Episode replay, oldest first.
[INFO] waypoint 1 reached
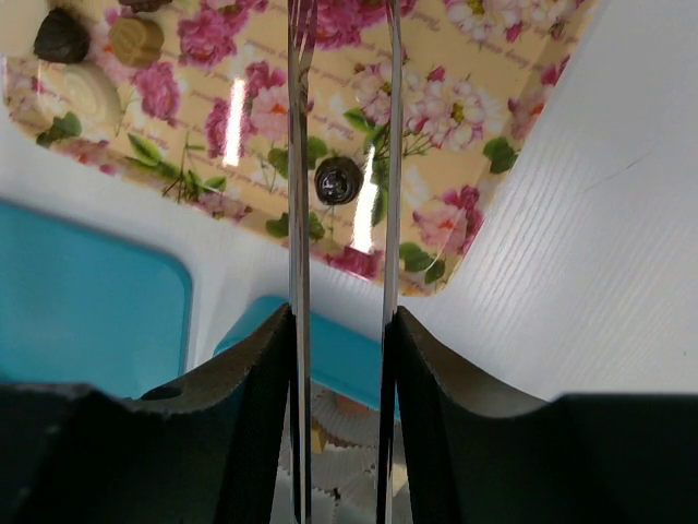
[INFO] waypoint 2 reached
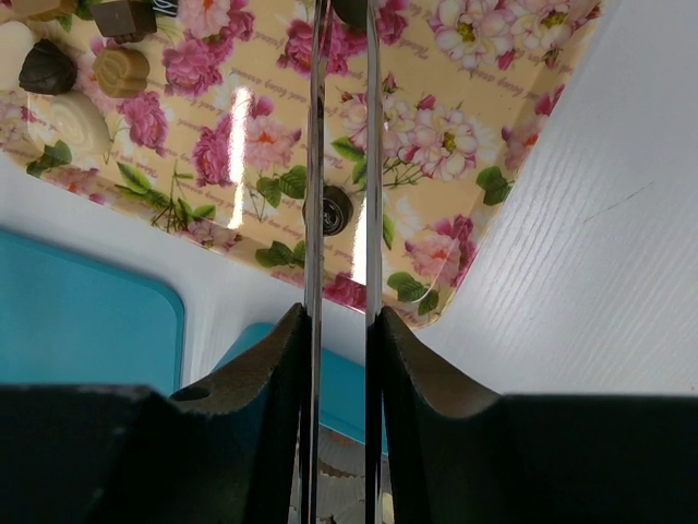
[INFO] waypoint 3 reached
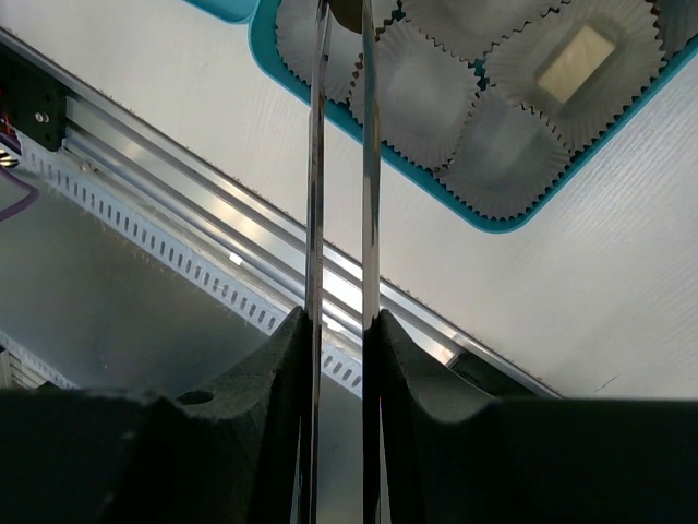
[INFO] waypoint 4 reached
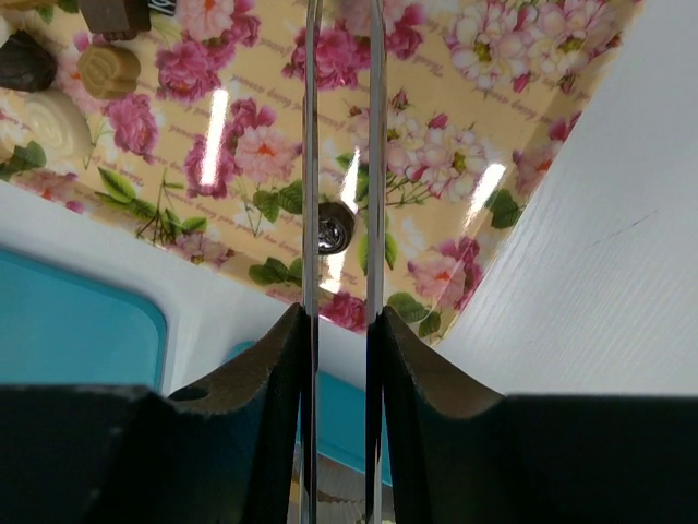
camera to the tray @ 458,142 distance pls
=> 21.1 cm
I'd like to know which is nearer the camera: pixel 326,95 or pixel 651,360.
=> Pixel 326,95
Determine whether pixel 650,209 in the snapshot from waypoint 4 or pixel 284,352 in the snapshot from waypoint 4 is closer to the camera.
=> Pixel 284,352 in the snapshot from waypoint 4
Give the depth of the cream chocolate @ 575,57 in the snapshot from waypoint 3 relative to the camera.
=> 21.3 cm
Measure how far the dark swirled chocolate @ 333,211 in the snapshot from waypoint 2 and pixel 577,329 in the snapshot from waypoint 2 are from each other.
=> 15.9 cm
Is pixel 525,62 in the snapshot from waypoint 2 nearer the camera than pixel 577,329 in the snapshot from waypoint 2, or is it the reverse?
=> Pixel 525,62 in the snapshot from waypoint 2
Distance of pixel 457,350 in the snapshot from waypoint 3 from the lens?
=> 34.6 cm
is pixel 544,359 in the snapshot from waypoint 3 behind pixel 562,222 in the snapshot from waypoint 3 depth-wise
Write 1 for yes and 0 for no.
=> 1
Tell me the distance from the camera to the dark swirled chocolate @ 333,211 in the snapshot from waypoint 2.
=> 23.4 cm
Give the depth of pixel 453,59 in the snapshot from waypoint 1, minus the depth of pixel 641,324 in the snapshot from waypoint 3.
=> -5.9 cm
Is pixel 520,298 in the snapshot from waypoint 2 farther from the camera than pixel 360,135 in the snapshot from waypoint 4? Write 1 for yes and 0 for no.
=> 1
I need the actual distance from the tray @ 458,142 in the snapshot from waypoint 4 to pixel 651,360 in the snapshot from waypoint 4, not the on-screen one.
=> 17.1 cm
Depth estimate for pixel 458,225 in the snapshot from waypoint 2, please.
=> 23.8 cm
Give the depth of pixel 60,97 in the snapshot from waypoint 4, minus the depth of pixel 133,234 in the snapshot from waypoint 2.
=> -6.3 cm
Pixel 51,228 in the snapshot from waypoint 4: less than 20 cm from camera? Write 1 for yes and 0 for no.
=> 0
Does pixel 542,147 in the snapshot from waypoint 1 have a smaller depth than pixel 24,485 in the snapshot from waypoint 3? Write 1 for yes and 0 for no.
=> 0
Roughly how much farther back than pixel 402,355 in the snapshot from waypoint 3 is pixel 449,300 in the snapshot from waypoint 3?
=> 23.0 cm
